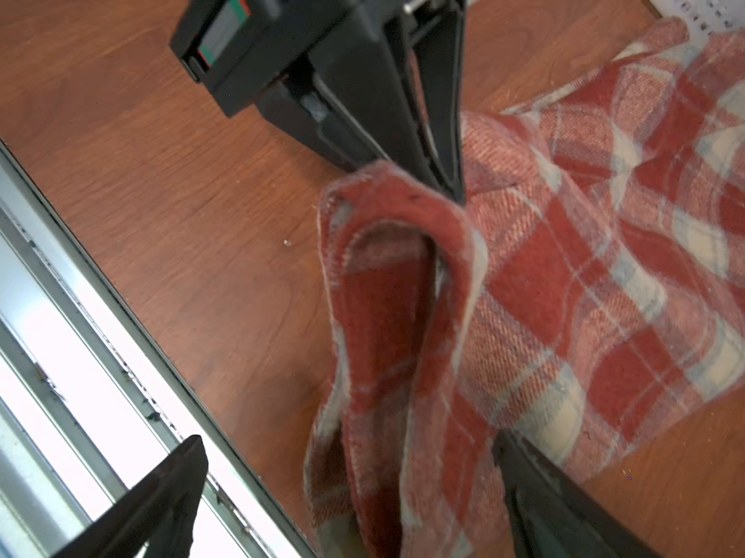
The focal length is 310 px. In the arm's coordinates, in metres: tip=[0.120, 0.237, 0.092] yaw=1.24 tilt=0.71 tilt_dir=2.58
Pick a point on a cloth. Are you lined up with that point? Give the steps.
Cloth: pixel (636, 222)
Where the gripper would land if lowered straight down: (332, 407)
Error right in the image ≈ 0.220 m
Error up in the image ≈ 0.119 m
Image right, in the arm's axes = (cos(yaw), sin(yaw)) = (cos(1.24), sin(1.24)) = (0.325, 0.946)
Image up, in the arm's axes = (-sin(yaw), cos(yaw)) = (-0.946, 0.325)
Move = error right × image right + error up × image up = 0.220 × (0.325, 0.946) + 0.119 × (-0.946, 0.325) = (-0.041, 0.247) m
Target = tip + move = (0.120, 0.237) + (-0.041, 0.247) = (0.079, 0.484) m
Distance to move = √((-0.041)² + 0.247²) = 0.250 m
Lined up (within 0.02 m)? 0.250 ≥ 0.02, so no
